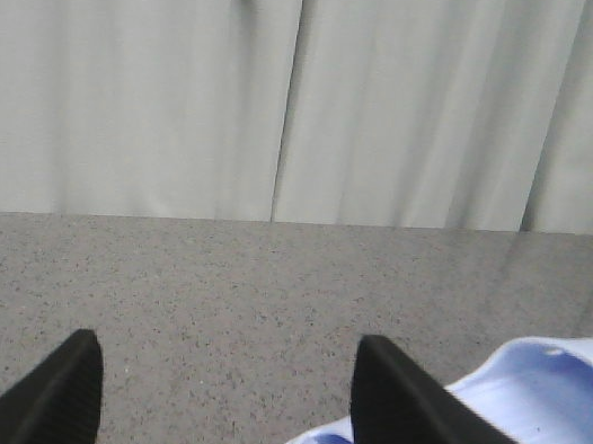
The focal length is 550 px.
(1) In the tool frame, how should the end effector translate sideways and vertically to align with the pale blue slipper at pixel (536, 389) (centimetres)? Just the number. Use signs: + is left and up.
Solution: [-19.7, -15.9]
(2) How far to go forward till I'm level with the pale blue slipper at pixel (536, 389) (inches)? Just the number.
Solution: 7.7
